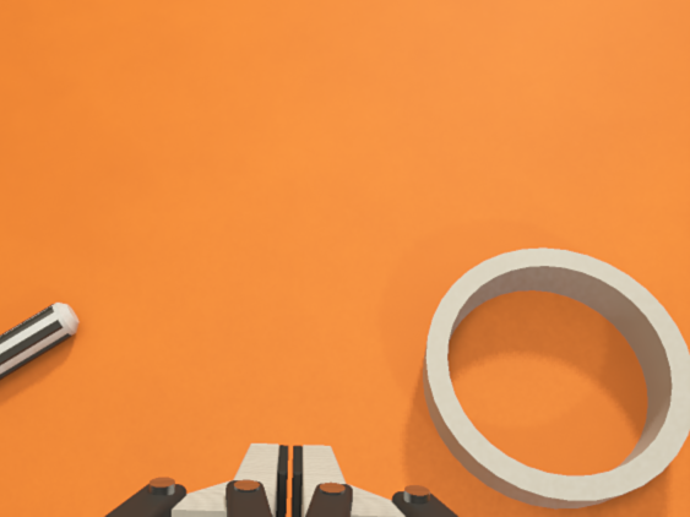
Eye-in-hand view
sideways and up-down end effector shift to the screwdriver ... 117 mm left and 1 mm up.
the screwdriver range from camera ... 273 mm.
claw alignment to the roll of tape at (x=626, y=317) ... 127 mm right and 18 mm up.
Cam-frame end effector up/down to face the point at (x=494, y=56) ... Up.
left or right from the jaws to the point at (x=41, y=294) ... Left.
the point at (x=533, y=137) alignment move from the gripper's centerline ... 111 mm right and 93 mm up.
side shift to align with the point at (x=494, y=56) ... 101 mm right.
